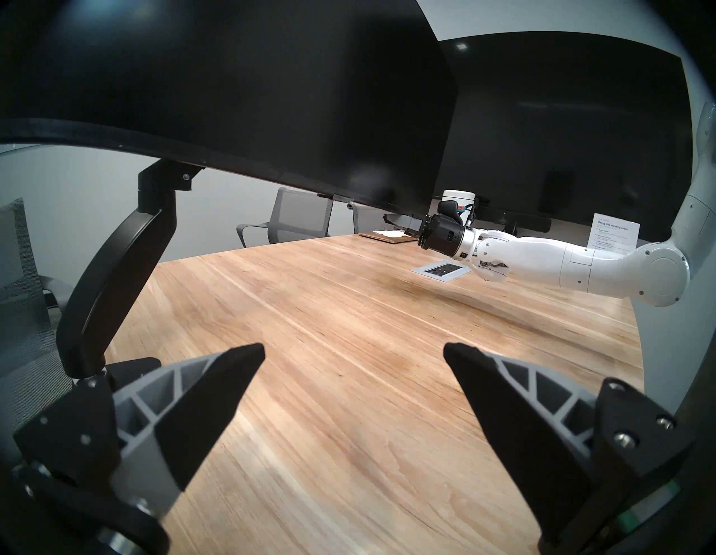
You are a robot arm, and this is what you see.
Depth comparison between the surface at 262,269 and the surface at 475,143: which is farther?
A: the surface at 475,143 B: the surface at 262,269

A: the surface at 475,143

how much further back is the surface at 373,383 compared to the surface at 99,350
A: 11 in B: 23 in C: 5 in

C: 5 in

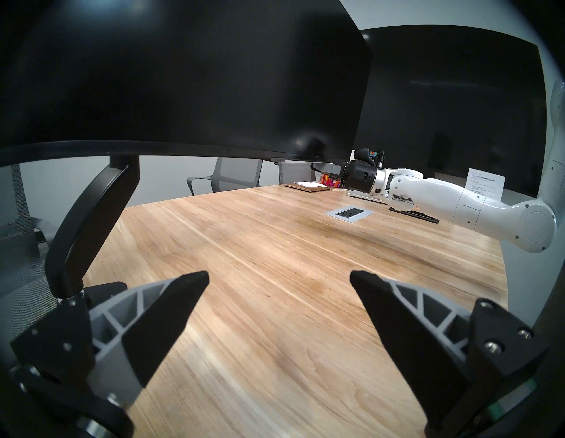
Depth comparison between the surface at 229,421 and the surface at 134,215: which is farther?
A: the surface at 229,421 B: the surface at 134,215

B: the surface at 134,215

how much further back is the surface at 151,241 compared to the surface at 215,352
A: 24 in B: 10 in C: 15 in D: 38 in

B: 10 in

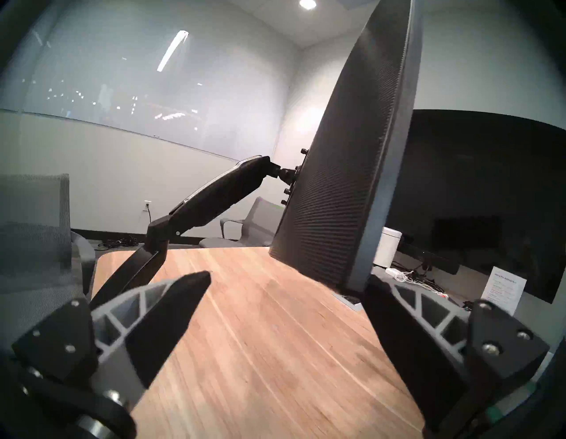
Depth comparison between the surface at 240,393 and the surface at 185,258: which is farther?
A: the surface at 185,258 B: the surface at 240,393

A: the surface at 185,258

how much further back is the surface at 119,174 compared to the surface at 160,296
A: 38 in B: 76 in C: 19 in

B: 76 in

